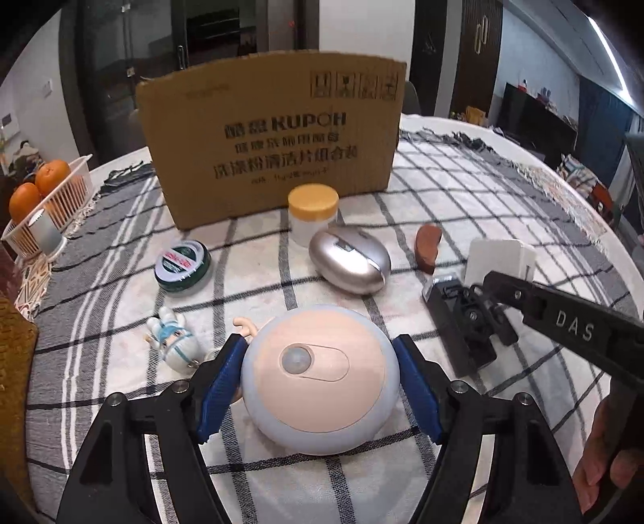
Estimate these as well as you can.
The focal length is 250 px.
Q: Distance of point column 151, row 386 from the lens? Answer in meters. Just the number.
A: 0.123
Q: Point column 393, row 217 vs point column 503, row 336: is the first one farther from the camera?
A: Yes
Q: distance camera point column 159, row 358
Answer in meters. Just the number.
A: 0.137
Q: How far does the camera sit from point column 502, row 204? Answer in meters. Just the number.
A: 0.274
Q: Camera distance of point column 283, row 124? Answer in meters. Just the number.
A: 0.174
